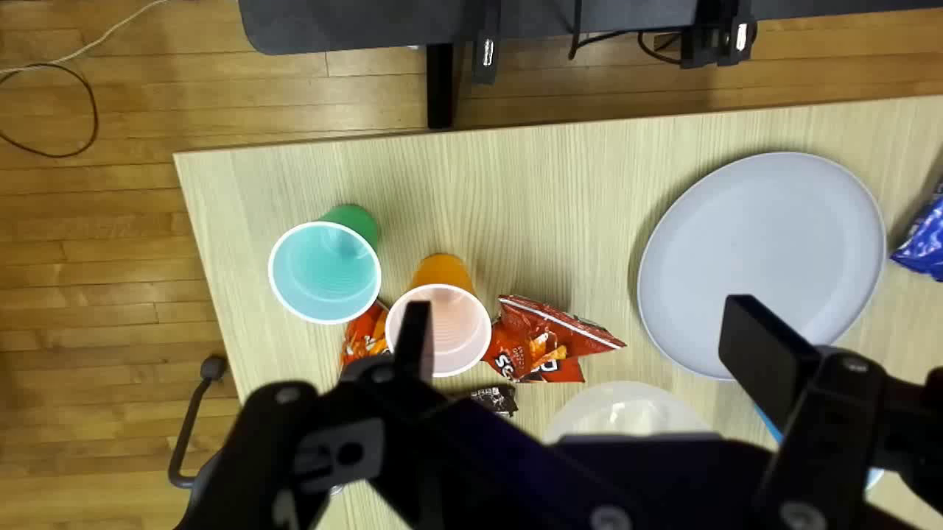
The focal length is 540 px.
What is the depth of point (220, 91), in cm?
131.8
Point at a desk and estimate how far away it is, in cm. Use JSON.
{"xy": [516, 183], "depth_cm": 55.0}
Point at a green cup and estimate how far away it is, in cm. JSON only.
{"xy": [325, 269], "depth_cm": 52.0}
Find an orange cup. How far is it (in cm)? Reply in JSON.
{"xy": [460, 339], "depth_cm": 52.2}
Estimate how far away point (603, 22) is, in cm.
46.6
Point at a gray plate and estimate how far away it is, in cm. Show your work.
Location: (767, 243)
Opposite edges: (636, 304), (879, 218)
Apparent size = sqrt((879 - 636)**2 + (304 - 218)**2) = 258 px
True size ~ 26.6 cm
Distance = focal length * true size / apparent size = 540 * 26.6 / 258 = 55.7 cm
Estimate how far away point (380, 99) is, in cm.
133.2
